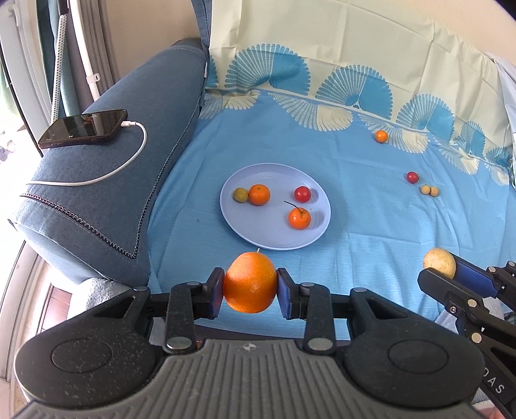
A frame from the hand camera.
1. If the screen darkens row by row starting at the top, which of the phone or the red cherry tomato at x=302, y=193 goes dark first?
The phone
2. In a re-render with exponential distance fog, which would show stronger contrast, the small greenish fruit at x=240, y=195 or the phone?
The phone
3. Discarding the one that sits lower in the picture, which of the red cherry tomato at x=302, y=193 or the phone is kept?
The phone
4. If a vertical line is drawn on the image halfway between the phone and the stemmed small orange at x=299, y=218, is the stemmed small orange at x=299, y=218 to its left or right?
Right
5. Would the phone get closer to the centre if the camera's view shifted left?
Yes
